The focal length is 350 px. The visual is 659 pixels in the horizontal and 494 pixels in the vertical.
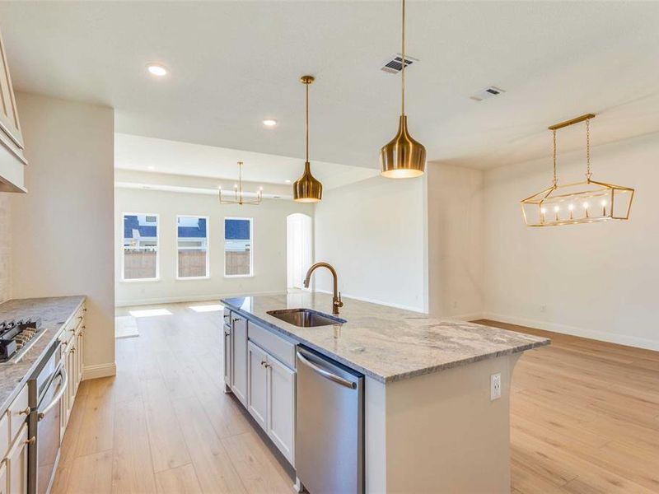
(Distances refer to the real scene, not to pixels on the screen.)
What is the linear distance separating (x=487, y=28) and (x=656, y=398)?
139 inches

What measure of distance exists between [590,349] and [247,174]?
6.96 meters

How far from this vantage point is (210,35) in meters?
2.42

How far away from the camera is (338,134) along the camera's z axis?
4619 millimetres

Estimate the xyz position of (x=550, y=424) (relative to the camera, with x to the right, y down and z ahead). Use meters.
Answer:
(1.71, 1.38, 2.79)

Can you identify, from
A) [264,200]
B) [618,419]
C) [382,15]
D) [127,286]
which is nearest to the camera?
[382,15]

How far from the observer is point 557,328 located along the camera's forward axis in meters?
5.70

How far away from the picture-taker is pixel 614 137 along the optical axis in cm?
486

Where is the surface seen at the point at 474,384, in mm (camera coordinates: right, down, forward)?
(678, 642, 1672)

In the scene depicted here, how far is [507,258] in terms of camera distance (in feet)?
21.0

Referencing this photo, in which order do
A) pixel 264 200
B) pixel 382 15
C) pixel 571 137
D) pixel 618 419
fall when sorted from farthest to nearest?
pixel 264 200
pixel 571 137
pixel 618 419
pixel 382 15

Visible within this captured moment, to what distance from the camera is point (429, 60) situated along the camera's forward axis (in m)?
2.81

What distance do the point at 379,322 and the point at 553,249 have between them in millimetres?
4770

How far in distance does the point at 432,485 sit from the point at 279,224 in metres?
8.80

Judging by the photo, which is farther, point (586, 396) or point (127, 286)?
point (127, 286)

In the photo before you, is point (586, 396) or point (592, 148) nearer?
point (586, 396)

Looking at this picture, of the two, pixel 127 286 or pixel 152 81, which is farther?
pixel 127 286

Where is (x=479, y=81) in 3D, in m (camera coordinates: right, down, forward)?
(1.33, -1.48, 3.20)

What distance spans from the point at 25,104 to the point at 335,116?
3012 millimetres

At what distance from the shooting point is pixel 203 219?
905 centimetres

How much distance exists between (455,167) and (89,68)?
5.59 meters

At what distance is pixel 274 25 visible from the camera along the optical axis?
2.33m

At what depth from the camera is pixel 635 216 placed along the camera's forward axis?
4.87 meters
